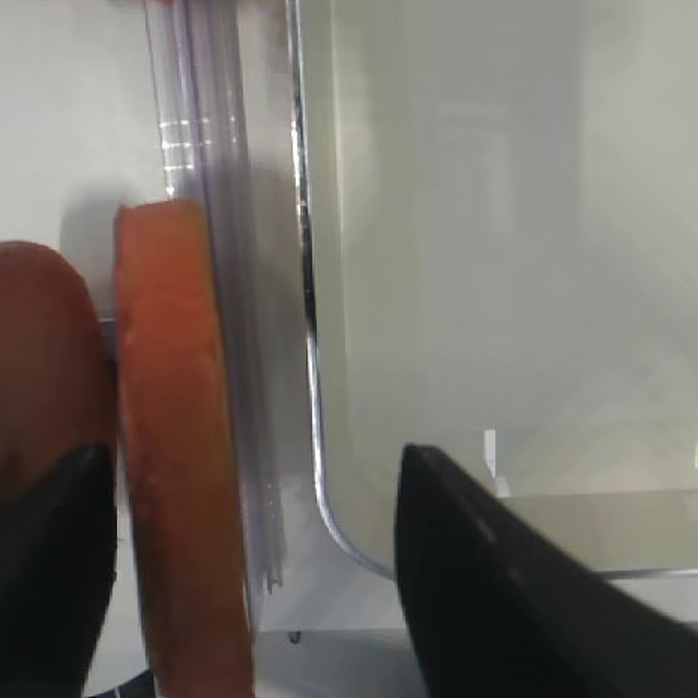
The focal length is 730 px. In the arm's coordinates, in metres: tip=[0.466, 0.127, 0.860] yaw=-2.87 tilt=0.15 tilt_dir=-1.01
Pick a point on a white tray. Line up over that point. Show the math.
White tray: pixel (512, 143)
Where the gripper would land: (255, 473)
Error right in the picture ≈ 0.062 m
Error up in the picture ≈ 0.051 m
Picture right, in the arm's axes = (cos(yaw), sin(yaw)) = (cos(-2.87), sin(-2.87)) = (-0.963, -0.268)
Picture up, in the arm's axes = (-sin(yaw), cos(yaw)) = (0.268, -0.963)
Move = error right × picture right + error up × picture up = 0.062 × (-0.963, -0.268) + 0.051 × (0.268, -0.963) = (-0.046, -0.066) m
Goal = tip + move = (0.466, 0.127) + (-0.046, -0.066) = (0.420, 0.061) m
Distance to move = √((-0.046)² + (-0.066)²) = 0.080 m
Lined up to begin with (within 0.02 m)? 0.080 ≥ 0.02, so no
